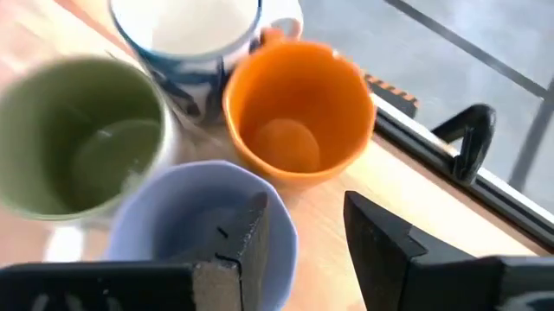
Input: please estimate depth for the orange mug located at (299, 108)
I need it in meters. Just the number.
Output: 0.230
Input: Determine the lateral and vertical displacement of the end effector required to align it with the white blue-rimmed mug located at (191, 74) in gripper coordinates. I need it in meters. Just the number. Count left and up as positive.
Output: [+0.063, +0.043]
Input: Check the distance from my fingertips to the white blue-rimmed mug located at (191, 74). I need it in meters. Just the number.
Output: 0.104
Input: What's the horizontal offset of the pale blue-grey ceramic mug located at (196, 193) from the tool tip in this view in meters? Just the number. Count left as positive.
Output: +0.060
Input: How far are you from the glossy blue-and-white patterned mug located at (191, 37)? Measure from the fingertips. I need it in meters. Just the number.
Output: 0.114
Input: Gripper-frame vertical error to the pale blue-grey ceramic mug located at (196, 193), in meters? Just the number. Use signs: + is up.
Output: -0.022
